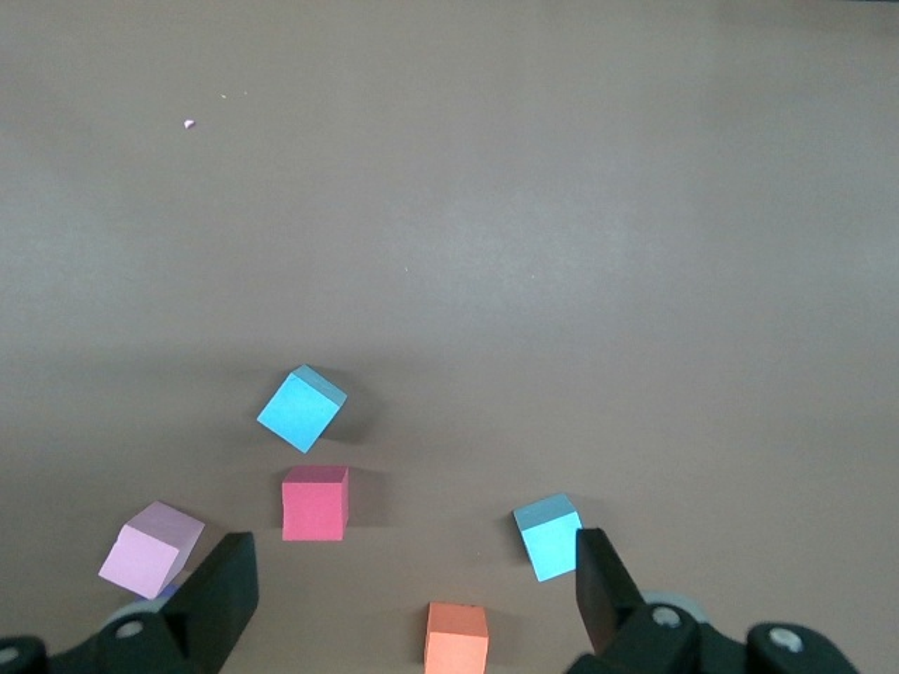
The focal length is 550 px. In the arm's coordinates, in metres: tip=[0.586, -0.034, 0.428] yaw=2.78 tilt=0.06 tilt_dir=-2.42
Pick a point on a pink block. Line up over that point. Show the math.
Pink block: at (313, 490)
Spot straight below the gripper: (428, 369)
Gap right in the image ~ -0.116 m
Gap up in the image ~ -0.114 m
Image right, in the arm's axes = (cos(yaw), sin(yaw)) = (cos(2.78), sin(2.78)) = (-0.935, 0.354)
Image up, in the arm's axes = (-sin(yaw), cos(yaw)) = (-0.354, -0.935)
Move = gap right * image right + gap up * image up = -0.116 * (-0.935, 0.354) + (-0.114) * (-0.354, -0.935) = (0.149, 0.066) m
Target = tip + move = (0.586, -0.034) + (0.149, 0.066) = (0.735, 0.032) m
Distance to move = sqrt(0.149**2 + 0.066**2) = 0.163 m
Lined up to begin with (within 0.02 m)? 0.163 >= 0.02, so no
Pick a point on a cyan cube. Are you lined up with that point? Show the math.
Cyan cube: at (306, 400)
Spot straight below the gripper: (428, 369)
Gap right in the image ~ -0.119 m
Gap up in the image ~ -0.022 m
Image right, in the arm's axes = (cos(yaw), sin(yaw)) = (cos(2.78), sin(2.78)) = (-0.935, 0.354)
Image up, in the arm's axes = (-sin(yaw), cos(yaw)) = (-0.354, -0.935)
Move = gap right * image right + gap up * image up = -0.119 * (-0.935, 0.354) + (-0.022) * (-0.354, -0.935) = (0.119, -0.022) m
Target = tip + move = (0.586, -0.034) + (0.119, -0.022) = (0.705, -0.056) m
Distance to move = sqrt(0.119**2 + (-0.022)**2) = 0.121 m
Lined up (within 0.02 m)? 0.121 >= 0.02, so no
